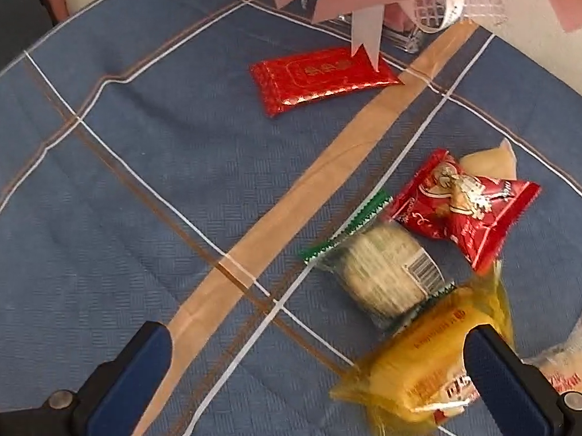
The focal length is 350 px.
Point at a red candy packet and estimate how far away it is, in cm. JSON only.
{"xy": [464, 208], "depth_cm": 19.0}
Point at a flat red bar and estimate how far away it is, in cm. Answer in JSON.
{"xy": [323, 82], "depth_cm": 26.6}
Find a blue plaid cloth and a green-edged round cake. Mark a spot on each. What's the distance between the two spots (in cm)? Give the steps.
Blue plaid cloth: at (79, 220), depth ≈ 21.2 cm
Green-edged round cake: at (383, 271), depth ≈ 19.2 cm
Offset in the image plane ≈ 20.9 cm
Depth offset = 21.2 - 19.2 = 2.0 cm
Total distance = √(offset in the image plane² + depth offset²) = √(20.9² + 2.0²) = 21.0 cm
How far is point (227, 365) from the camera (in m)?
0.183
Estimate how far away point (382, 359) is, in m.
0.157
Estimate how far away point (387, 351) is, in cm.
16.1
